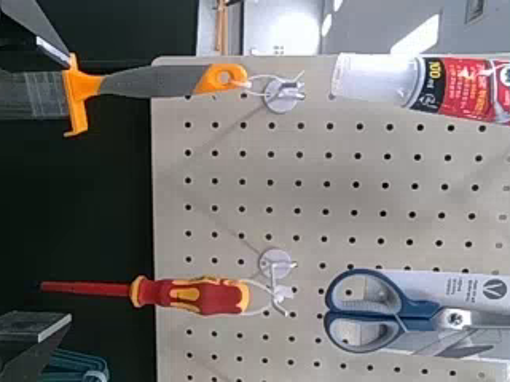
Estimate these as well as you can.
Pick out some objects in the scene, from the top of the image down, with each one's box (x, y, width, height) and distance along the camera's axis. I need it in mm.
white hook: [258, 248, 40, 69]; 370 mm
red yellow screwdriver: [40, 275, 210, 40]; 286 mm

